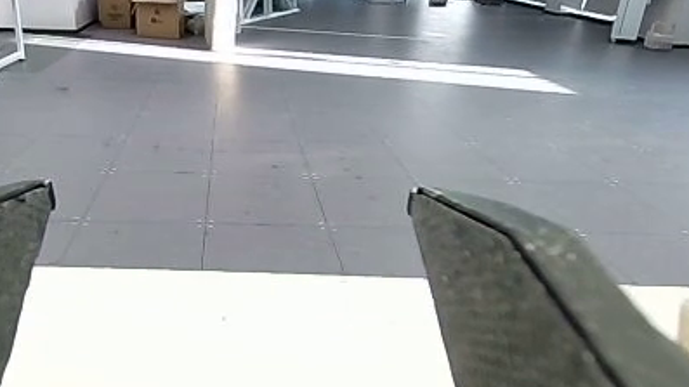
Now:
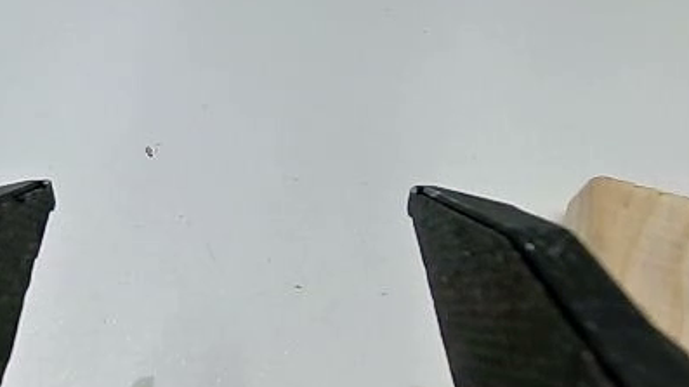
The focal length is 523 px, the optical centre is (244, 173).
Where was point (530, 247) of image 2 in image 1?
on the gripper
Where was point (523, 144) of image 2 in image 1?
out of view
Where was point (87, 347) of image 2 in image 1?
out of view
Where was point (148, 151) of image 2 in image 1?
out of view
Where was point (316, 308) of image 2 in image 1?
out of view
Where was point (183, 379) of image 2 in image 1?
out of view
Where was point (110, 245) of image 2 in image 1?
out of view
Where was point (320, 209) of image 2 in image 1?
out of view
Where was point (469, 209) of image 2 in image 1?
on the gripper
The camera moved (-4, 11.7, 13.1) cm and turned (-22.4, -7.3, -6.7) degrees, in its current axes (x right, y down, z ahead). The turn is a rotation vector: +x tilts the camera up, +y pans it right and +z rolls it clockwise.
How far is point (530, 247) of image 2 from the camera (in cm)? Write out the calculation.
Match in image 1: it moves with the camera, so can't triangulate
Estimated depth ~ 6.6 cm
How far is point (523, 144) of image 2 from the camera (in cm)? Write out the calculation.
Match in image 1: out of view, so can't triangulate
Estimated depth ~ 19.8 cm
